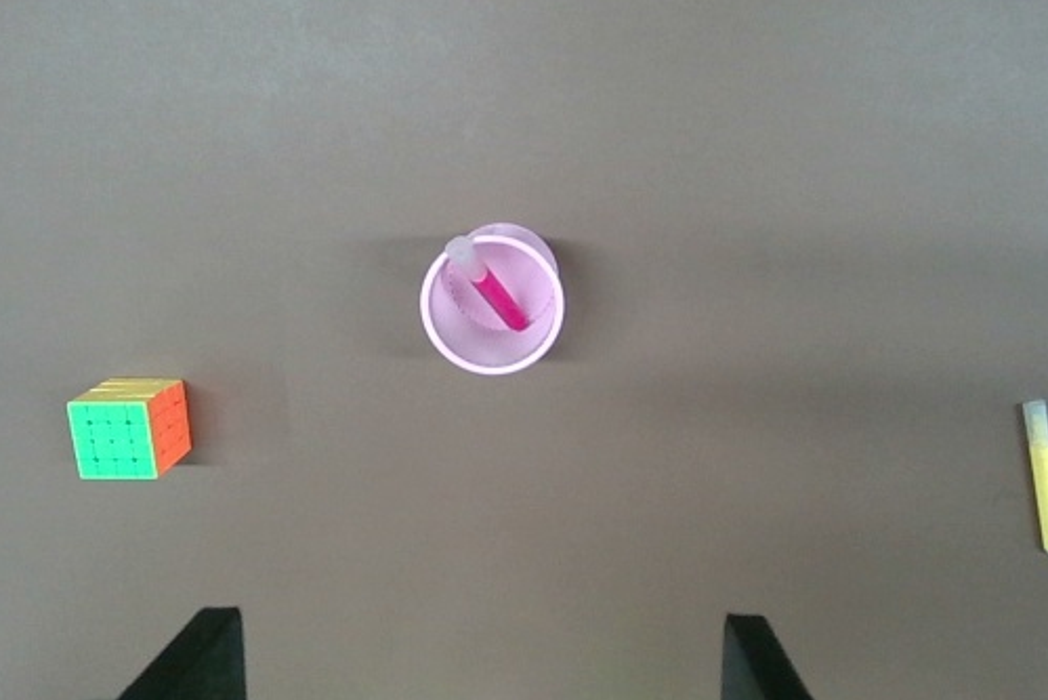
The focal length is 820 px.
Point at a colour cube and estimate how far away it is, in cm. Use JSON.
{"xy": [131, 425], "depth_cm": 58.6}
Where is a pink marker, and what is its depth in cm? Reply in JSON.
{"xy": [460, 251], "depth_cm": 49.5}
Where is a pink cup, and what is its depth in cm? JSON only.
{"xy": [467, 331], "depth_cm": 58.3}
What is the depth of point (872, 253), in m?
0.590
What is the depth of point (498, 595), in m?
0.676
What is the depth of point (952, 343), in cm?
60.6
